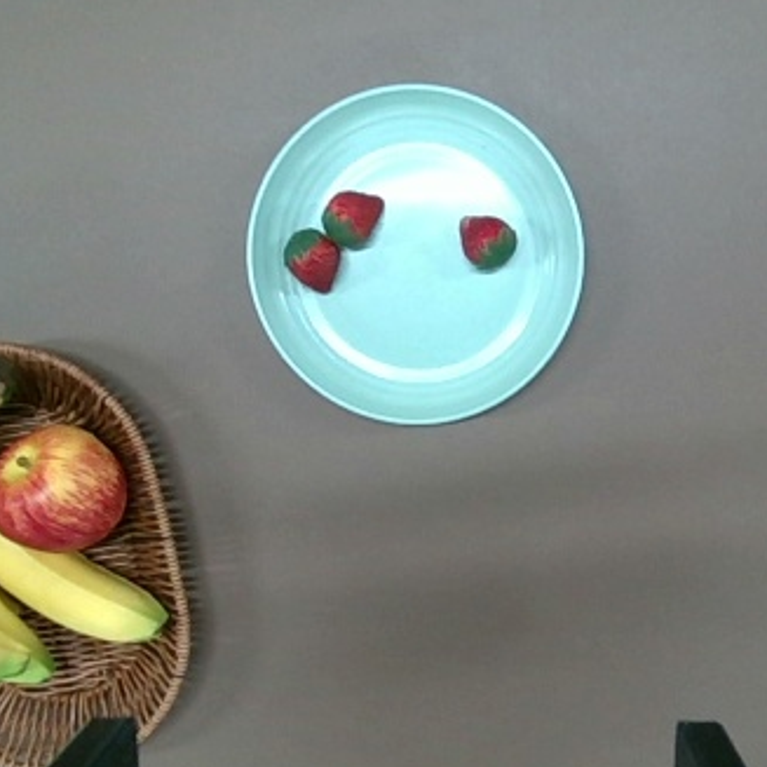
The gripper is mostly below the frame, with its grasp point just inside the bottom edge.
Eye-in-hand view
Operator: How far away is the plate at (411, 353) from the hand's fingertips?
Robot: around 403 millimeters
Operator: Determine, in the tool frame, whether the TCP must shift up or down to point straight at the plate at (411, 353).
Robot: up
